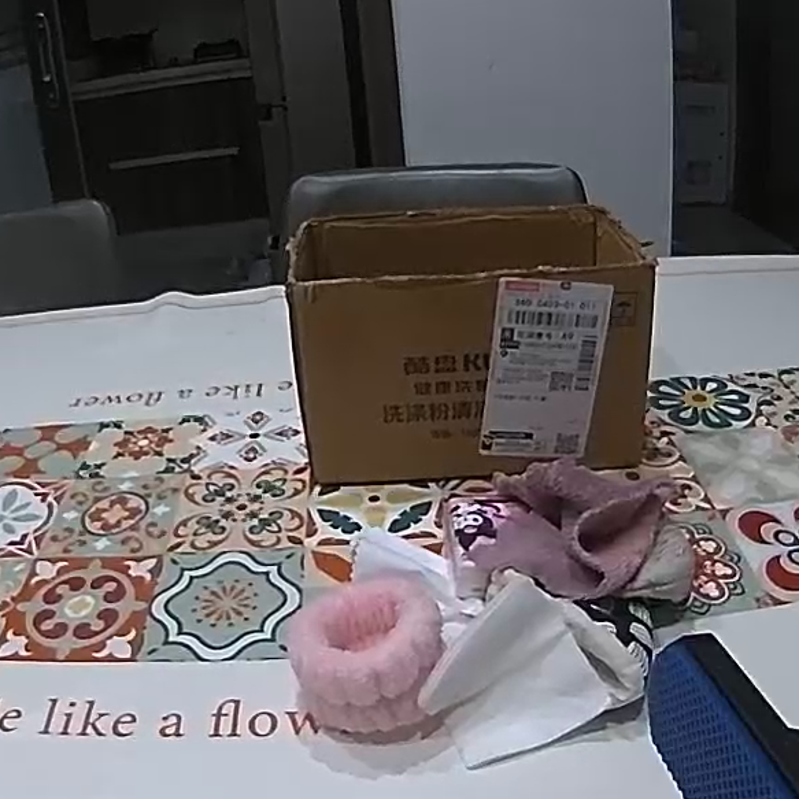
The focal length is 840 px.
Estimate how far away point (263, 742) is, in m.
0.384
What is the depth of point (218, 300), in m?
0.938
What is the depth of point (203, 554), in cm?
52.3
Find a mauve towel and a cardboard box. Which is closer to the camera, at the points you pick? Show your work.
Mauve towel: at (581, 543), depth ≈ 41.2 cm
Cardboard box: at (391, 302), depth ≈ 50.5 cm
Comparison: 41.2 < 50.5
Closer: mauve towel
